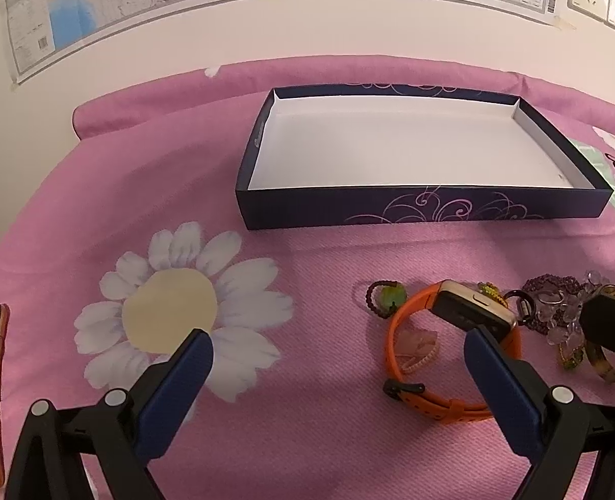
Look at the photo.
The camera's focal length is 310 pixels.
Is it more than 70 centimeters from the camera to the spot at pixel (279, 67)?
no
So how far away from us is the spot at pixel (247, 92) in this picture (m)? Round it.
0.37 meters
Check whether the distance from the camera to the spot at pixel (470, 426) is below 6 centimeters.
no
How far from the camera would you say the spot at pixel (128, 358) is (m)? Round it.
0.14 meters
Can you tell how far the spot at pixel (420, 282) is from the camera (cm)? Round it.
17 centimeters
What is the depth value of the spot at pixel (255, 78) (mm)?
361 millimeters
